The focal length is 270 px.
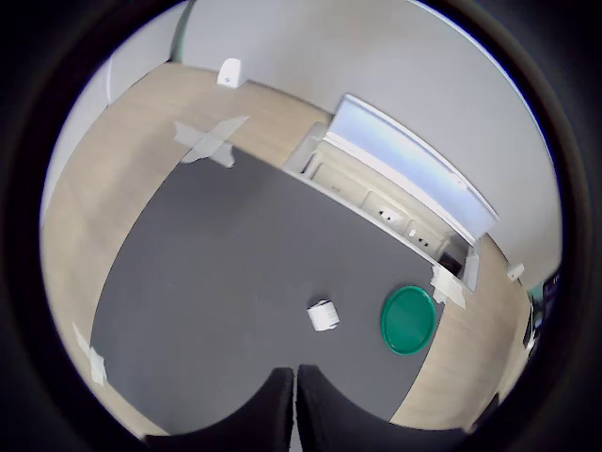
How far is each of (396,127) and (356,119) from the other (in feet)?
0.187

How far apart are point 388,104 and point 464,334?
0.355m

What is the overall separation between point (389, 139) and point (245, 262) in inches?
9.49

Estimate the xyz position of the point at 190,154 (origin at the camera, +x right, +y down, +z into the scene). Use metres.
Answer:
(-0.141, -0.098, 0.290)

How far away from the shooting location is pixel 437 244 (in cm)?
44.0

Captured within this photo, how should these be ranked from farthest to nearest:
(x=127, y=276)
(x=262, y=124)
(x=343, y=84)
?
(x=262, y=124) → (x=343, y=84) → (x=127, y=276)

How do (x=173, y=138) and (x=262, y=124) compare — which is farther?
(x=262, y=124)

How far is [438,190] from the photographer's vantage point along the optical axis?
345mm

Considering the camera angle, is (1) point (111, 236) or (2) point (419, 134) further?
(2) point (419, 134)

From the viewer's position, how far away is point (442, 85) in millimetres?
207

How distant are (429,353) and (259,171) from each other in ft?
1.051

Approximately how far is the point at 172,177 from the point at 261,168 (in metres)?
0.111

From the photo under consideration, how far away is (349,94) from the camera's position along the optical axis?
29.9 cm

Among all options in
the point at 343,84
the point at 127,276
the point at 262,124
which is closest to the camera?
the point at 127,276

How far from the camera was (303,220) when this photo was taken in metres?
0.294

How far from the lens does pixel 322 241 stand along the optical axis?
0.291 metres

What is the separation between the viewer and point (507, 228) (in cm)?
30.9

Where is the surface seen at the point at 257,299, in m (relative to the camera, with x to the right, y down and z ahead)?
(-0.045, 0.065, 0.252)

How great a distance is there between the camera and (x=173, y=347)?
8.24 inches

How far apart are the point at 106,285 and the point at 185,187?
0.536 feet

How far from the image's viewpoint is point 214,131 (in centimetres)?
31.3

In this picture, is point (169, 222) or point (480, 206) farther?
point (480, 206)

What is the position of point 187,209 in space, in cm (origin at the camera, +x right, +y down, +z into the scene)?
(-12.7, -2.6, 26.6)
